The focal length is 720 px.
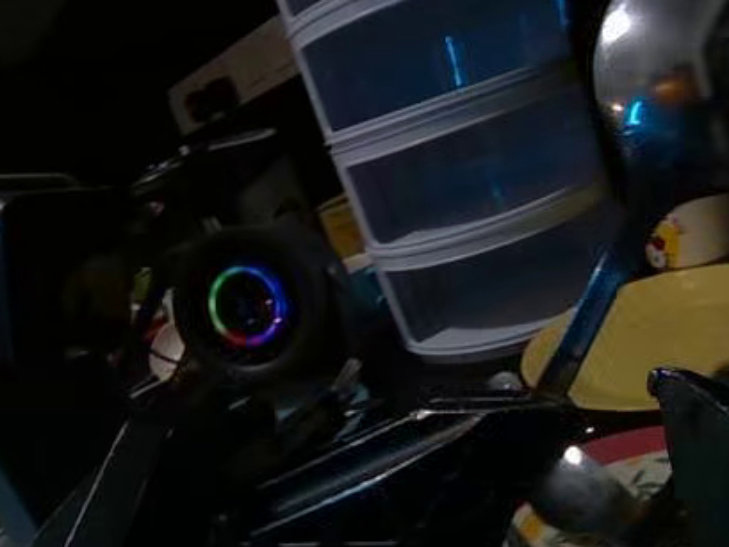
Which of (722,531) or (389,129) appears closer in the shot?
(722,531)

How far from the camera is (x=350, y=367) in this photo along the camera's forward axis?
0.657 m

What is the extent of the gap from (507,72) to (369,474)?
0.494m

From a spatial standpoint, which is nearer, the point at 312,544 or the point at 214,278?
the point at 312,544

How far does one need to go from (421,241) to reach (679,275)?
0.206 m

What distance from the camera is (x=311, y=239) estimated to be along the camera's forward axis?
69.5cm

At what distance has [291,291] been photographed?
65.9 centimetres

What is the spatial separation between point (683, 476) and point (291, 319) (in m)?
0.569

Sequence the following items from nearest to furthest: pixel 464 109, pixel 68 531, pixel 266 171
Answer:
pixel 68 531 → pixel 464 109 → pixel 266 171

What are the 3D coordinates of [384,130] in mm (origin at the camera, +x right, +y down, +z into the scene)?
(16, -115, 583)

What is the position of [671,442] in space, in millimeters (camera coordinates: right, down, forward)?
(46, 25, 105)

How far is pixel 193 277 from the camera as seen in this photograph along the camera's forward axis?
674 millimetres

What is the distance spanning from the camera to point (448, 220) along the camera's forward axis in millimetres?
590

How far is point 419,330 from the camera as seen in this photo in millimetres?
657

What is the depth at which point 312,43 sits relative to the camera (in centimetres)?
59.2

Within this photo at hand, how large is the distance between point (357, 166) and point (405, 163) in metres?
0.045

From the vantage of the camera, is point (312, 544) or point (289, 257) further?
point (289, 257)

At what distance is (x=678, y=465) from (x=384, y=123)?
503 millimetres

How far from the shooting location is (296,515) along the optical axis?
11.3 centimetres

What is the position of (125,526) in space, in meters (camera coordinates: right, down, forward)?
(-0.024, 0.026, 0.074)

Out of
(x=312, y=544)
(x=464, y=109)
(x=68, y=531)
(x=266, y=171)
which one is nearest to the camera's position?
(x=68, y=531)

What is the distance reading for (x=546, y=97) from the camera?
570 millimetres

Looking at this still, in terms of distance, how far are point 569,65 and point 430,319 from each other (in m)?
0.247
